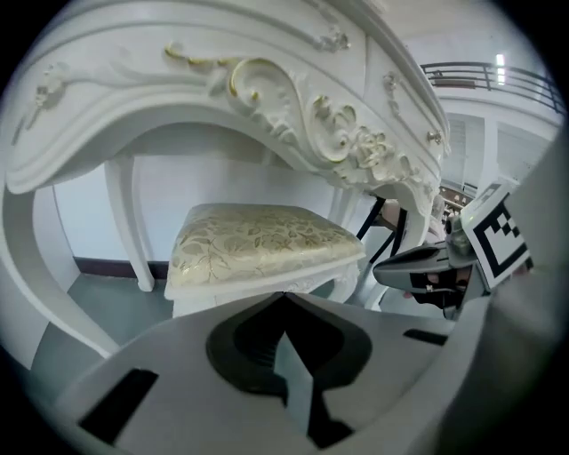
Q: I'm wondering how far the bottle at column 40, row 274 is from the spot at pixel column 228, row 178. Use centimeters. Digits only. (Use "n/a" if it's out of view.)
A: n/a
Q: Give a pixel on a carved white dressing table, and its distance along the optical axis in centimeters. (Use "n/a" if it's out of view.)
A: column 293, row 107, 7.2 centimetres
